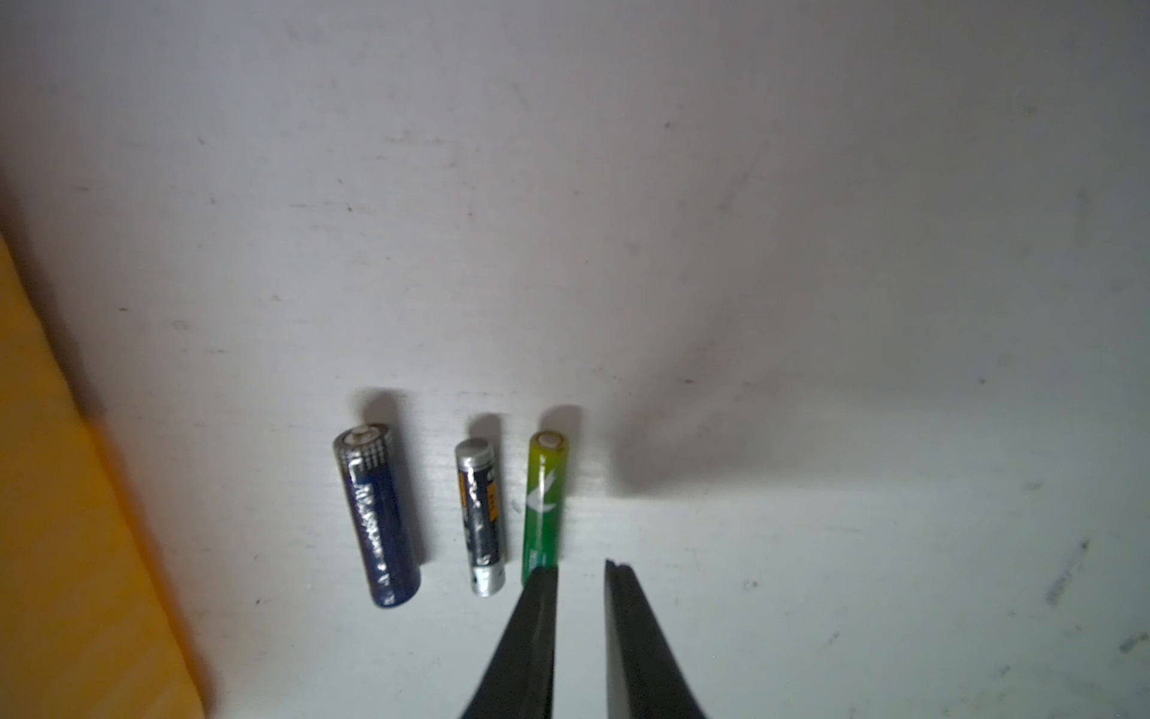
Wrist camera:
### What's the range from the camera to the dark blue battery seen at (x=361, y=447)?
96 mm.

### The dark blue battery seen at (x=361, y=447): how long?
49 mm.

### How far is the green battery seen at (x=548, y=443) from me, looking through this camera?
102 mm.

